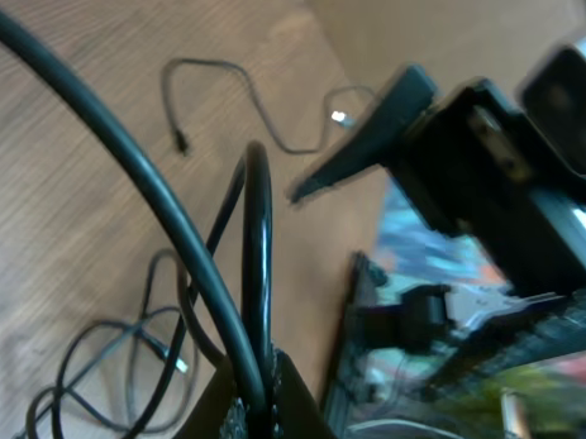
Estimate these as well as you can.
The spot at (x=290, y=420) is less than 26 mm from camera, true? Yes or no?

no

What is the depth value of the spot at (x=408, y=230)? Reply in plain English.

Looks like 1240 mm.

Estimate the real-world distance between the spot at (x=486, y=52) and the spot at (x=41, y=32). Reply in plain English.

814 mm

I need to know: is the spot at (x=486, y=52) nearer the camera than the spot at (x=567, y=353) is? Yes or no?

no

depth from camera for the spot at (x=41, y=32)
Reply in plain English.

347 mm, roughly.

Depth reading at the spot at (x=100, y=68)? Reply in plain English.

Roughly 389 mm.

